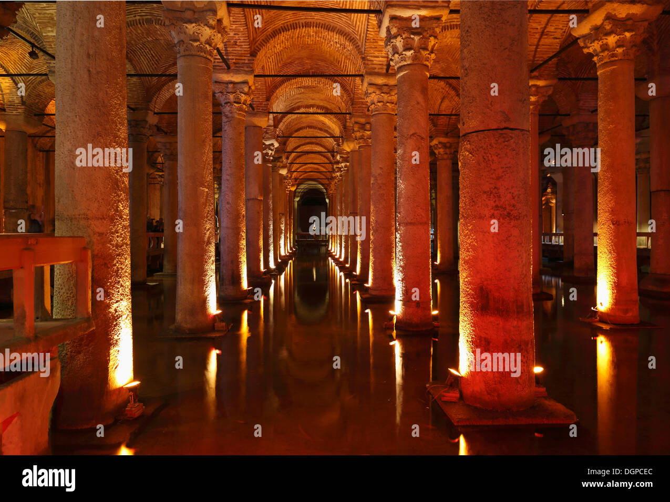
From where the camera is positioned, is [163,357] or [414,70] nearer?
[163,357]

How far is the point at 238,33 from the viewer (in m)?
11.1

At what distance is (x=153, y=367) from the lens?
19.5 ft

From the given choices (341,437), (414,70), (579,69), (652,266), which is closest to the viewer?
(341,437)

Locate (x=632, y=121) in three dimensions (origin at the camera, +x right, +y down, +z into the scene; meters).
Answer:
(5.36, -2.34, 8.07)

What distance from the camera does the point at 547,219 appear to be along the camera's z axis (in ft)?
113

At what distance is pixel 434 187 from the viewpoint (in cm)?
3265

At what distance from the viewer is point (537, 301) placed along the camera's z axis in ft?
37.6

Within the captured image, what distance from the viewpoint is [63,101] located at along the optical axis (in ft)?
13.3

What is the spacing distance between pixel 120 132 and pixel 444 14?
227 inches

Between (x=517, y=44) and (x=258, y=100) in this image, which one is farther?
(x=258, y=100)

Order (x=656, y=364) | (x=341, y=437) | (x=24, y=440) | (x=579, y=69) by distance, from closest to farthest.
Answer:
1. (x=24, y=440)
2. (x=341, y=437)
3. (x=656, y=364)
4. (x=579, y=69)

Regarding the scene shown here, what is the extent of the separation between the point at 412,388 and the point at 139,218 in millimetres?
11741

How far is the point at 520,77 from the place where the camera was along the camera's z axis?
13.4 ft

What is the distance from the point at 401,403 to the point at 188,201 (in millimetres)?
4838

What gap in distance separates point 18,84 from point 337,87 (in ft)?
35.5

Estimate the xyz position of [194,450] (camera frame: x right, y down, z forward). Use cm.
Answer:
(-112, 158, 358)

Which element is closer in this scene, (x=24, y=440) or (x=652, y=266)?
(x=24, y=440)

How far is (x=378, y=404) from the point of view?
459cm

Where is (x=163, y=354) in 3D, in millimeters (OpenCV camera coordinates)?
(-2515, 1524, 6615)

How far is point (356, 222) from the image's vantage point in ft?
55.1

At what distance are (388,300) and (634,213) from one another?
5.50m

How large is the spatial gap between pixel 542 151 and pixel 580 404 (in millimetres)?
26292
